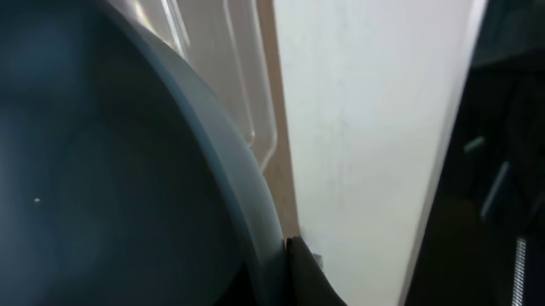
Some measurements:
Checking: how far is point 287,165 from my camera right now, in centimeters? 75.2 cm or so.
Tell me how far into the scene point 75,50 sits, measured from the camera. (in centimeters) Roughly 10.4 cm from the viewpoint.
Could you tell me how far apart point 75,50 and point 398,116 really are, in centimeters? Just about 60.9 cm.
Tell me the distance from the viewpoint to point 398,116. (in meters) The depth is 0.603 m.
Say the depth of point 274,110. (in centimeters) 63.4 cm from the camera.
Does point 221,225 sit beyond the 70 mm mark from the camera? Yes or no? yes
